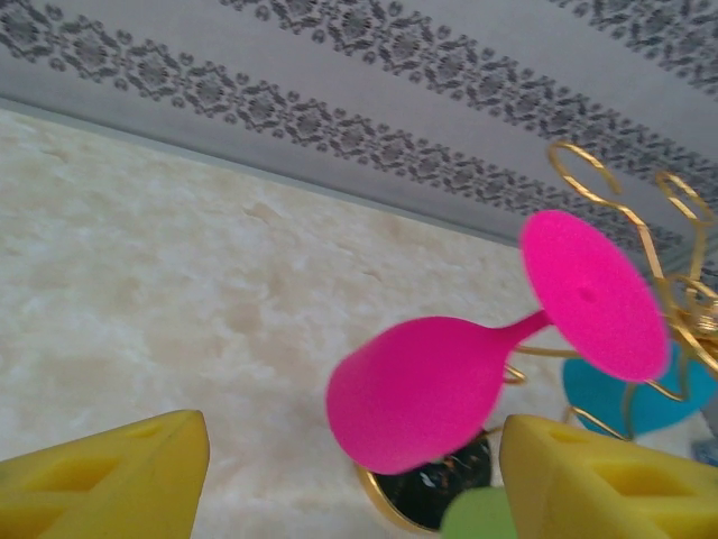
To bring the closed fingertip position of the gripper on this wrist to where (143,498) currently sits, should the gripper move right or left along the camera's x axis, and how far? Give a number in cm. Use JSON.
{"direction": "left", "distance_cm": 3.3}

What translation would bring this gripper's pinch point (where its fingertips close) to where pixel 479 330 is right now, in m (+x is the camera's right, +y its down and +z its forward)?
(0.063, -0.006, 0.125)

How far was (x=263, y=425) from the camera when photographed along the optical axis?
396 mm

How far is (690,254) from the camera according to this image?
0.816 meters

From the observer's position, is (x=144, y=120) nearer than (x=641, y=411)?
No

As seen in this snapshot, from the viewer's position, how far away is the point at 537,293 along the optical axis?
15.4cm

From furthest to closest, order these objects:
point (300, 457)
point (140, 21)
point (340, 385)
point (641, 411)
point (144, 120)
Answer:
point (144, 120) > point (140, 21) > point (300, 457) > point (641, 411) > point (340, 385)

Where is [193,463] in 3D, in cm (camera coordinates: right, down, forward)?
(-3.1, 3.7, 8.6)

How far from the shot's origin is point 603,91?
0.539 m

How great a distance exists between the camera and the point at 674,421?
1.100 feet

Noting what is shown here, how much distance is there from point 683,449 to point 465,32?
0.657 m

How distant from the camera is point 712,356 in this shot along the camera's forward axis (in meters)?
0.228

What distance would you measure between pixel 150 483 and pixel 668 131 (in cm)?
74.0

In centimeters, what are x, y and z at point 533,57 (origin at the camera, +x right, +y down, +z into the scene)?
(20.6, -24.3, 49.4)

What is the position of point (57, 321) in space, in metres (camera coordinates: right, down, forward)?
(-0.246, 0.041, 0.366)

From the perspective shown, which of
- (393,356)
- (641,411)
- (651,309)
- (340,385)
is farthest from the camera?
(641,411)

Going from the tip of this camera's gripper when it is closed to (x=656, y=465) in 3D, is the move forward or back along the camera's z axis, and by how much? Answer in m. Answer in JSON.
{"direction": "back", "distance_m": 0.025}

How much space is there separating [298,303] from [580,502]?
429mm

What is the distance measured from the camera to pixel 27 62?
45.0cm

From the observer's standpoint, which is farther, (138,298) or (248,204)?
(248,204)

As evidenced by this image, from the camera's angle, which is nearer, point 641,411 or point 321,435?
point 641,411

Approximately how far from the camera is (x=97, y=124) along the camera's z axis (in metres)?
0.497

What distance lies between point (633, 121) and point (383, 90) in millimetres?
345

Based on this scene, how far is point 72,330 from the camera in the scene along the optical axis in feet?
1.207

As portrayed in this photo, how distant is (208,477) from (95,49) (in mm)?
430

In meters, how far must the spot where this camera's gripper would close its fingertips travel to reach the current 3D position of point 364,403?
0.155

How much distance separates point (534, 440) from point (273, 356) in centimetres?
37.8
